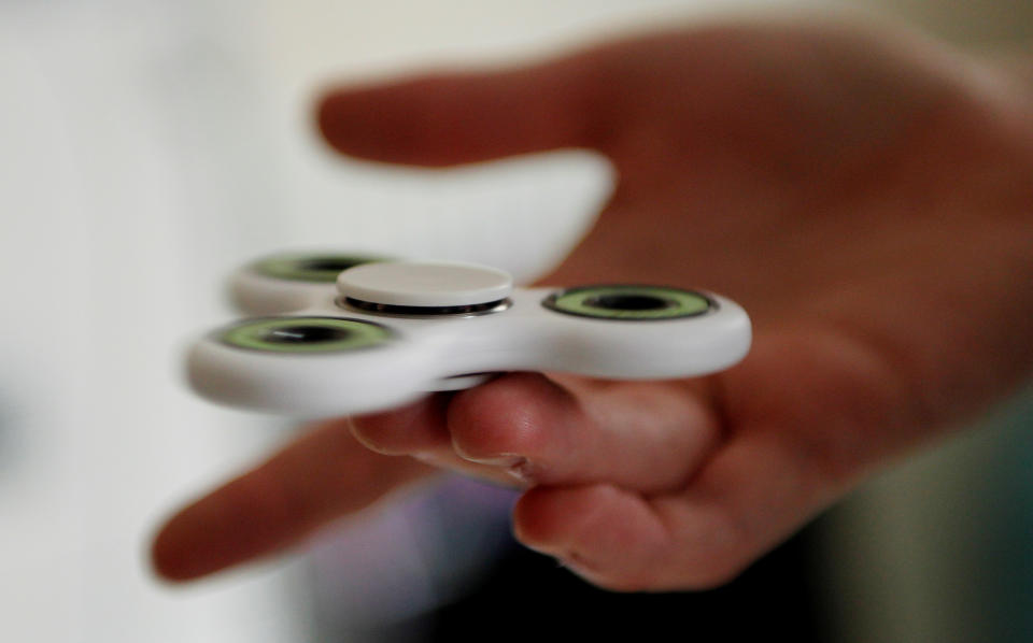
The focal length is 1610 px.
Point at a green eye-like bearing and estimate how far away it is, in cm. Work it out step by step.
Position in the image: (306, 334)
Edge pixels: (220, 337), (392, 334)
Span in pixels = √((392 - 220)² + (337 - 334)²) = 172 px
Real span ≈ 2.1 cm
Depth = focal length × real span / span in pixels = 1610 × 2.1 / 172 = 19.7 cm
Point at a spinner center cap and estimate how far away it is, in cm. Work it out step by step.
Position in the image: (425, 283)
Edge pixels: (337, 283), (511, 285)
Span in pixels = √((511 - 337)² + (285 - 283)²) = 174 px
Real span ≈ 2.4 cm
Depth = focal length × real span / span in pixels = 1610 × 2.4 / 174 = 22.2 cm
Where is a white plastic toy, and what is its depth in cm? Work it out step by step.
Position in the image: (442, 332)
Edge pixels: (193, 349), (748, 324)
Span in pixels = √((748 - 193)² + (349 - 324)²) = 556 px
Real span ≈ 7.1 cm
Depth = focal length × real span / span in pixels = 1610 × 7.1 / 556 = 20.6 cm
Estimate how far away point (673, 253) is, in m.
0.289
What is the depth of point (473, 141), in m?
0.307
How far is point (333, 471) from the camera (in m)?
0.247
